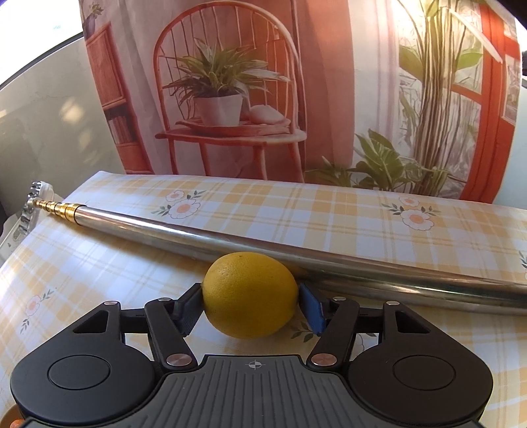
Suppose one were moved onto the camera's line of sight to the other, both keeping their distances. Which of the long telescopic pole at (231, 244) or the lemon at (249, 295) would do the blocking?
The lemon

A robot ignoring depth compares the image sizes of the lemon at (249, 295) and the long telescopic pole at (231, 244). Would it overestimate or underestimate the true size of the long telescopic pole at (231, 244) relative to the lemon at (249, 295)?
Underestimate

